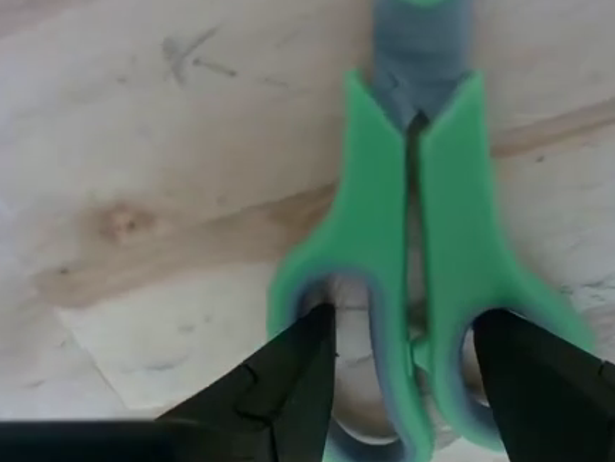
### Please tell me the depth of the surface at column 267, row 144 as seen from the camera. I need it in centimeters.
9.6

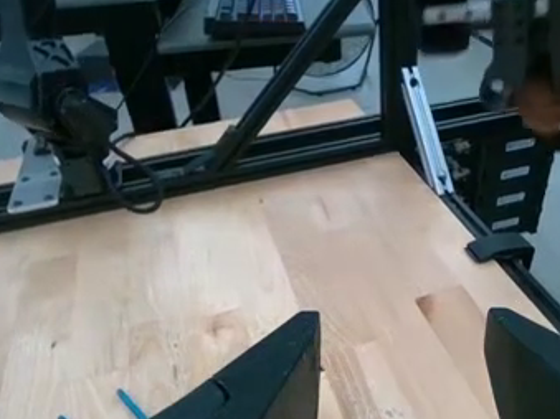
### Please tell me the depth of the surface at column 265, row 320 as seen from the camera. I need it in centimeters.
44.7

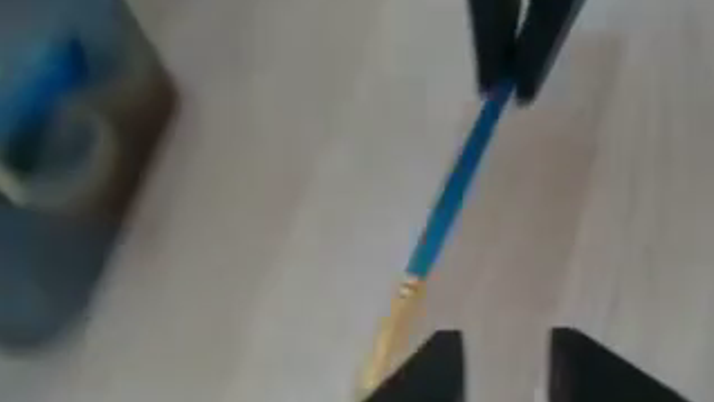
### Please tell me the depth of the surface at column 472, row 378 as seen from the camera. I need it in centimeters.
20.6

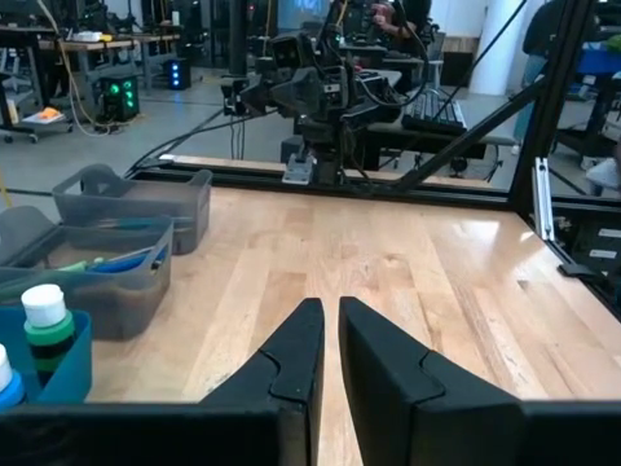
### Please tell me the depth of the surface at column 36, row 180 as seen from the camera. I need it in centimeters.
295.3

